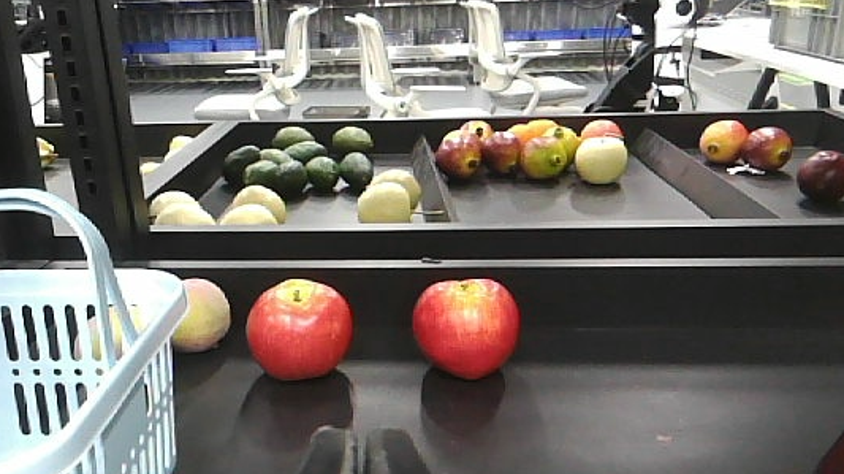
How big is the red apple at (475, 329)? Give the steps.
Real size ≈ 9.4 cm
Edges: (414, 329), (518, 329)
Apparent size = 518 - 414 = 104 px
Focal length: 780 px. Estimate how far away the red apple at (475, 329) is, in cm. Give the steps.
Distance from the camera = focal length * real size / apparent size = 780 * 9.4 / 104 = 70.5 cm
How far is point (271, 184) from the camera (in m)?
1.299
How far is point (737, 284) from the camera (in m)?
0.787
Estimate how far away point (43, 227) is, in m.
0.928
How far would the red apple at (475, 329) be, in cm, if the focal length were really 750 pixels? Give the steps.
Distance from the camera = focal length * real size / apparent size = 750 * 9.4 / 104 = 67.8 cm
